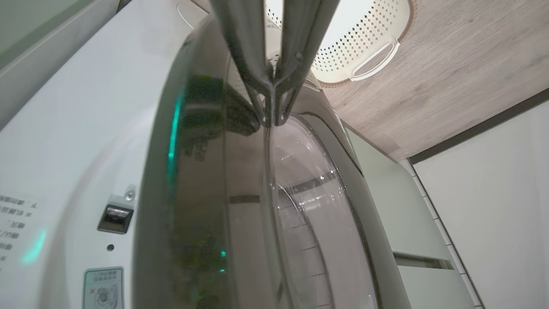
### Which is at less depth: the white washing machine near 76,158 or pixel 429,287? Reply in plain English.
Of the white washing machine near 76,158 and pixel 429,287, nearest the camera position is the white washing machine near 76,158.

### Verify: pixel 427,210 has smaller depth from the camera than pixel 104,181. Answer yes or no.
No.

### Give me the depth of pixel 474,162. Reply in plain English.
The camera is separated from pixel 474,162 by 88.6 cm.

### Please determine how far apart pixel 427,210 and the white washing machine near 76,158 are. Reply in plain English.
The real-world distance between pixel 427,210 and the white washing machine near 76,158 is approximately 113.2 cm.

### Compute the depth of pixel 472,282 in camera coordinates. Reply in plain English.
The picture puts pixel 472,282 at a depth of 71.5 cm.

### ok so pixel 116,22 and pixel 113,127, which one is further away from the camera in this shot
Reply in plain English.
In this photo, of pixel 116,22 and pixel 113,127, the more distant one is pixel 116,22.

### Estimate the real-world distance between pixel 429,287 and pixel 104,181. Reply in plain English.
The direct distance between pixel 429,287 and pixel 104,181 works out to 68.6 cm.

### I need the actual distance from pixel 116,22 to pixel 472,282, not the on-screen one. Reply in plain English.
The segment joining pixel 116,22 and pixel 472,282 has a length of 122.9 cm.

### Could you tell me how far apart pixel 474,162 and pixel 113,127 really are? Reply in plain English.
A straight line from pixel 474,162 to pixel 113,127 would be 124.8 cm long.

